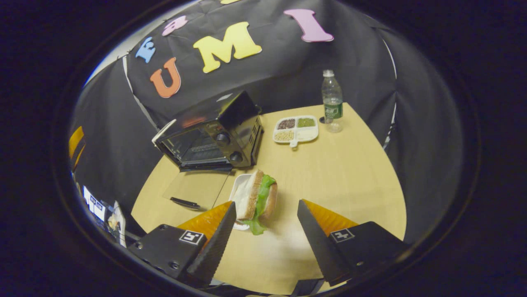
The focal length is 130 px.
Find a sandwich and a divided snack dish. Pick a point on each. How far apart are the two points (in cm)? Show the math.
Sandwich: at (262, 192), depth ~ 18.9 cm
Divided snack dish: at (297, 134), depth ~ 42.8 cm
Difference across the image ~ 17.4 cm
Depth difference = 42.8 - 18.9 = 23.9 cm
Total distance = sqrt(difference across the image**2 + depth difference**2) = sqrt(17.4**2 + 23.9**2) = 29.6 cm
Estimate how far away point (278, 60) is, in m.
0.476
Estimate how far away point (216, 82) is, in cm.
59.9
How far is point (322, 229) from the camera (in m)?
0.078
